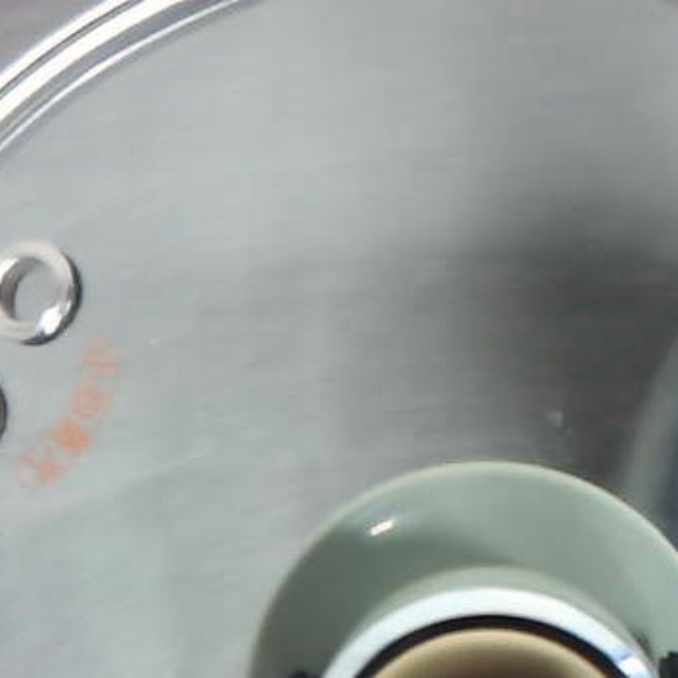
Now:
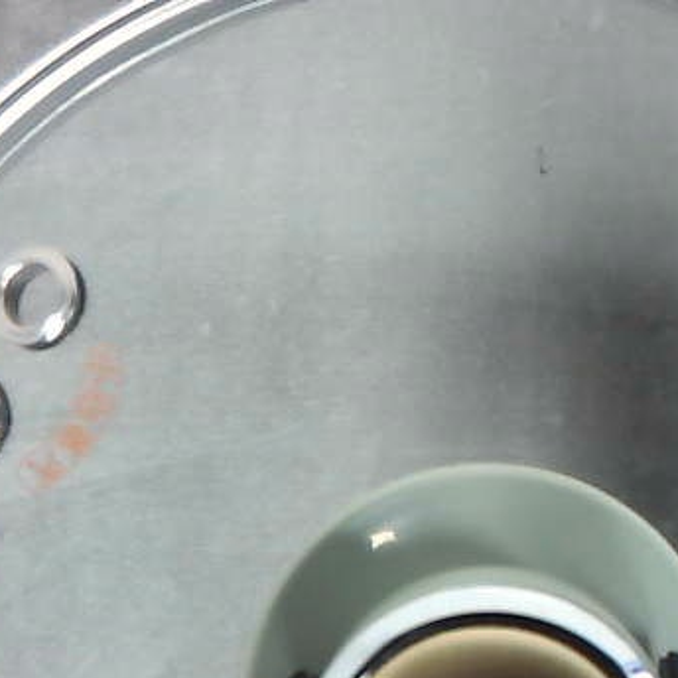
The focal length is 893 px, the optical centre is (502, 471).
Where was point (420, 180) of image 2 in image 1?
[397, 171]
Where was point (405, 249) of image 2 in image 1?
[384, 241]
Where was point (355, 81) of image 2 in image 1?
[327, 76]
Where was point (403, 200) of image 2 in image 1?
[380, 192]
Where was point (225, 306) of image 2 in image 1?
[211, 309]
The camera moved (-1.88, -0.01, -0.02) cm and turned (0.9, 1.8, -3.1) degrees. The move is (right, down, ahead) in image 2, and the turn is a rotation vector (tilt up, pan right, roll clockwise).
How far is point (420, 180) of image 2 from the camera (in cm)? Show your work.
Same point in image 1: (397, 171)
Lens distortion: small
Corrected for the turn = (397, 171) rotated by (-0.9, -1.8, 3.1) degrees = (385, 179)
Shift in x = 385 - 420 = -35 px
Pixels from centre = 385 - 502 = -117 px
Depth = (focal length × move right - pixels from centre × move ahead) / shift = (893 × (-1.88) - (-117) × (-0.02)) / (-35) = (-1678.84 - 2.34) / (-35) = -1681.18 / (-35) = 48.0 cm
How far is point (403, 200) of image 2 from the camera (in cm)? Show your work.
Same point in image 1: (380, 192)
Lens distortion: small
Corrected for the turn = (380, 192) rotated by (-0.9, -1.8, 3.1) degrees = (367, 199)
Shift in x = 367 - 403 = -36 px
Pixels from centre = 367 - 502 = -135 px
Depth = (focal length × move right - pixels from centre × move ahead) / shift = (893 × (-1.88) - (-135) × (-0.02)) / (-36) = (-1678.84 - 2.7) / (-36) = -1681.54 / (-36) = 46.7 cm
